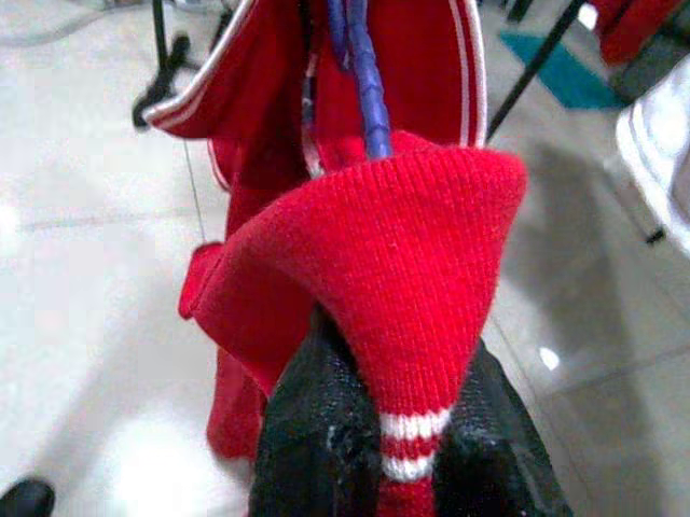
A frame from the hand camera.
Is the spot at pixel <52, 443> more in the foreground than the spot at pixel <455, 204>?
Answer:
No.
Is the spot at pixel <104, 332> more in the foreground than the spot at pixel <566, 313>?
Answer:
Yes.
Is the spot at pixel <21, 399> more in the foreground than the spot at pixel <611, 404>?
Answer:
Yes.
Calculate the distance from the spot at pixel <455, 204> to the spot at pixel <611, 404>.
Answer:
106cm.
Not the pixel distance, the real one: how far is the spot at pixel <104, 332> from the spot at pixel <566, 313>?
Answer:
97cm.
What's the range from the camera to the spot at pixel <336, 345>?
Answer:
6cm.
Any idea how far the spot at pixel <336, 345> is from the spot at pixel <52, 443>?
Answer:
76cm.
